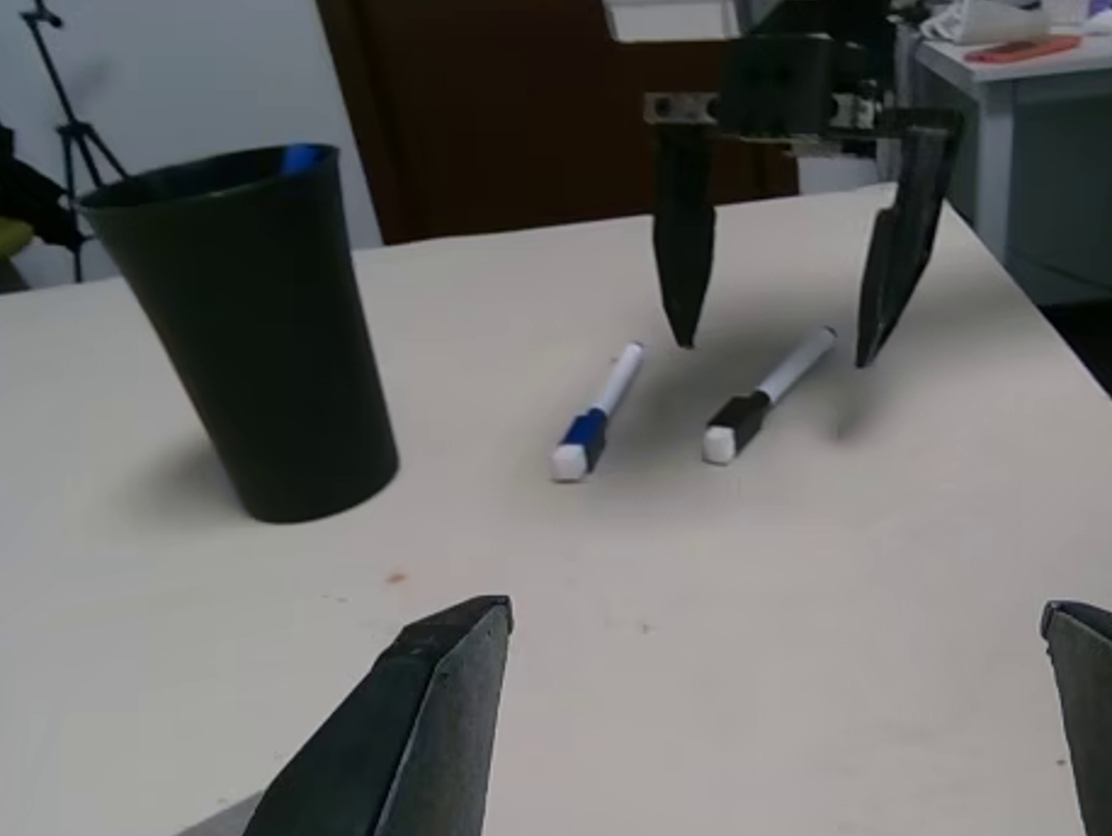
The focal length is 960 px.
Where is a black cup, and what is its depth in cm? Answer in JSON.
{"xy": [227, 244], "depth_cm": 28.2}
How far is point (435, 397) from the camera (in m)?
0.424
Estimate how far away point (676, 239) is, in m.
0.329
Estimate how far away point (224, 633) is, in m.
0.291
